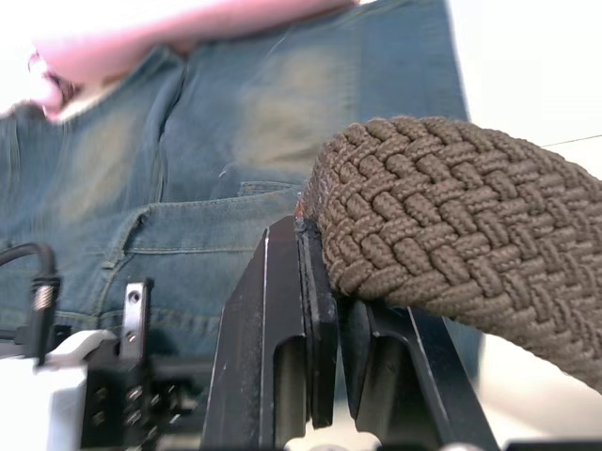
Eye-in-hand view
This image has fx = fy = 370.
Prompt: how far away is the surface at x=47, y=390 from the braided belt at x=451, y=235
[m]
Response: 0.141 m

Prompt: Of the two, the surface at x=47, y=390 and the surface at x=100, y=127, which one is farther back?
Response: The surface at x=100, y=127

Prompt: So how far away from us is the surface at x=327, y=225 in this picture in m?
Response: 0.069 m

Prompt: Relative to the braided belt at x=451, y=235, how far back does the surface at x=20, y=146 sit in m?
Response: 0.453 m

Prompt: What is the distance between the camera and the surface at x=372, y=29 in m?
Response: 0.355 m

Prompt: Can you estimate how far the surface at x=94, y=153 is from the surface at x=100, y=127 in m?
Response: 0.045 m

